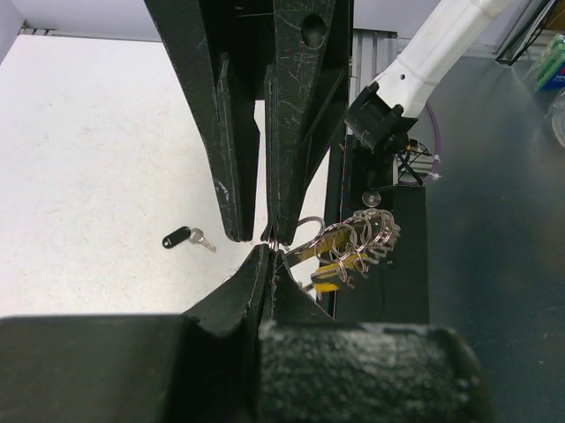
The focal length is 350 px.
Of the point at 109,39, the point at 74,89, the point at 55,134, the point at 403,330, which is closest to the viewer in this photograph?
the point at 403,330

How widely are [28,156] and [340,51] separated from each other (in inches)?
27.29

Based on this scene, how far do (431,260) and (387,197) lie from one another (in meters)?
0.12

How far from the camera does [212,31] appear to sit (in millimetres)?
115

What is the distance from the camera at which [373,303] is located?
0.50 meters

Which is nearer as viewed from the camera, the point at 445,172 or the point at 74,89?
the point at 445,172

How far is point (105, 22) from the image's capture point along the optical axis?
0.76 m

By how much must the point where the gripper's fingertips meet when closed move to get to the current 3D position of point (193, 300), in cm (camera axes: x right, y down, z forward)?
(-12.4, 10.8, 36.4)

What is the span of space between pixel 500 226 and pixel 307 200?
0.31 meters

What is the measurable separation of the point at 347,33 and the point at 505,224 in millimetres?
530

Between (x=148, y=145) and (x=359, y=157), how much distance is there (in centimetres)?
37.4

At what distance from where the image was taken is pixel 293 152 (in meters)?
0.13

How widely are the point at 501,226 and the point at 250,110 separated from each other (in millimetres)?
536

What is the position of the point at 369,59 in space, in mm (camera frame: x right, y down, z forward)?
(177, -312, 688)

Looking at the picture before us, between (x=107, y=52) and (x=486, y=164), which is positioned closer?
(x=486, y=164)

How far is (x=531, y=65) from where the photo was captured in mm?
662

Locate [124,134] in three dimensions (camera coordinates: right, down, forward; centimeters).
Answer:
(-29.0, -15.0, 63.8)

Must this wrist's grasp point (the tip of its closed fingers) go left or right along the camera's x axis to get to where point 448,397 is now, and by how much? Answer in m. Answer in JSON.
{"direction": "right", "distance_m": 0.019}

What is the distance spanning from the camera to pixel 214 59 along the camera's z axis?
118mm

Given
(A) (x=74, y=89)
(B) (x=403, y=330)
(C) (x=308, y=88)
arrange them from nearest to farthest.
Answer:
(B) (x=403, y=330)
(C) (x=308, y=88)
(A) (x=74, y=89)

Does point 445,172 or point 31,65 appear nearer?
point 445,172

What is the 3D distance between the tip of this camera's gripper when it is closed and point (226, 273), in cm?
39.2

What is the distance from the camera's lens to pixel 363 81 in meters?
0.67

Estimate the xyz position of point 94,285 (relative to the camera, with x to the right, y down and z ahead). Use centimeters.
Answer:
(-28.5, 10.7, 52.8)

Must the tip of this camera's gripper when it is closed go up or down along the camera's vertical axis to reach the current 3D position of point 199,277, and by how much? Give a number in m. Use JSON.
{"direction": "down", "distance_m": 0.077}

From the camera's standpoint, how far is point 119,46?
0.73 meters

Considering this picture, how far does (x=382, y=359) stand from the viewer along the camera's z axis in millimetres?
31
